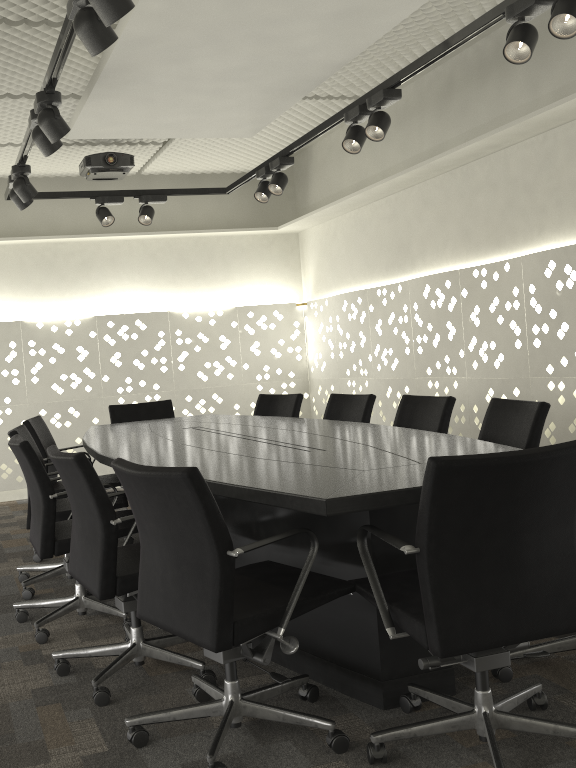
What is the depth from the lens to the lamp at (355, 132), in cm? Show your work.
Edges: (358, 105), (352, 154)
True size parallel to the image plane ~ 22.6 cm
Size in pixels = sqrt((358 - 352)**2 + (154 - 105)**2) = 49 px
Focal length ~ 890 px
Distance from the camera = focal length * true size / size in pixels = 890 * 22.6 / 49 = 410.5 cm
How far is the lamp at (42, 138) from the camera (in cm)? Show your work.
Edges: (30, 117), (60, 148)
True size parallel to the image plane ~ 17.6 cm
Size in pixels = sqrt((60 - 30)**2 + (148 - 117)**2) = 43 px
Distance from the camera = focal length * true size / size in pixels = 890 * 17.6 / 43 = 364.3 cm
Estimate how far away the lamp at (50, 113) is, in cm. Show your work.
Edges: (44, 87), (59, 142)
True size parallel to the image plane ~ 22.1 cm
Size in pixels = sqrt((59 - 44)**2 + (142 - 87)**2) = 57 px
Distance from the camera = focal length * true size / size in pixels = 890 * 22.1 / 57 = 345.1 cm
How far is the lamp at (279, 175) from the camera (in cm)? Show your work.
Edges: (285, 156), (273, 194)
True size parallel to the image plane ~ 22.7 cm
Size in pixels = sqrt((285 - 273)**2 + (194 - 156)**2) = 40 px
Distance from the camera = focal length * true size / size in pixels = 890 * 22.7 / 40 = 505.1 cm
